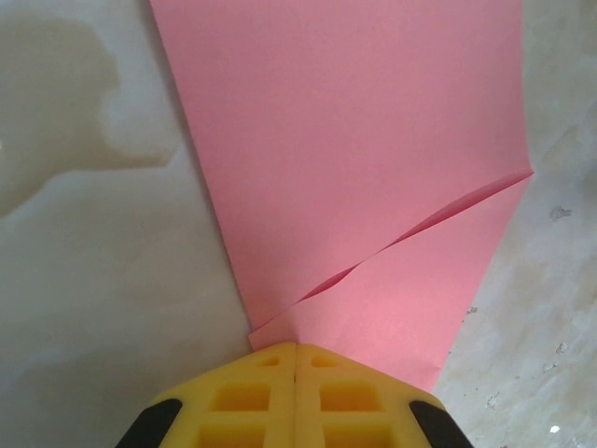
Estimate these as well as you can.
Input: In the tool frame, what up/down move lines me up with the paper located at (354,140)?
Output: 2.1 inches up
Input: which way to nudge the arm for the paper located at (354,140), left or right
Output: right
